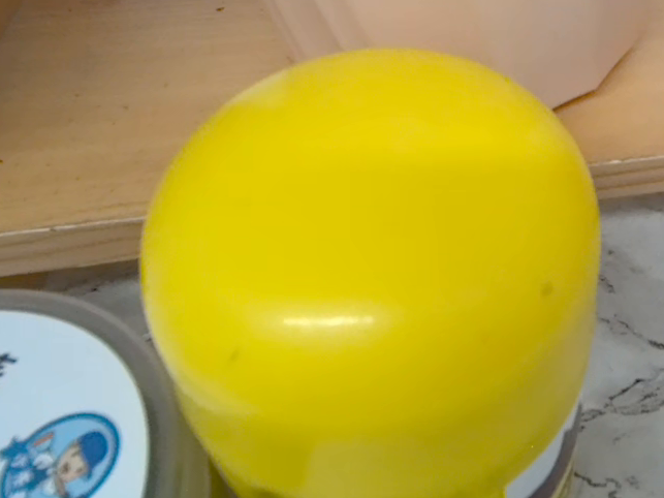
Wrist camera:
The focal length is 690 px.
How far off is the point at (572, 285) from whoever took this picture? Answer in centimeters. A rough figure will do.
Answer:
10 centimeters
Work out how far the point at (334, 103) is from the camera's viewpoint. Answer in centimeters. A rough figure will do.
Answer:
12 centimeters
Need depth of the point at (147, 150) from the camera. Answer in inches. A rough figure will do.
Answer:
7 inches
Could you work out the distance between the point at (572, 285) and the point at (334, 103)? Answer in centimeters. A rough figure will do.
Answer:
5 centimeters
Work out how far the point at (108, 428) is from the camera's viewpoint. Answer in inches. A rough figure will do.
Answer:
5 inches
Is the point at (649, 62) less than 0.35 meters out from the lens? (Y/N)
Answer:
Y
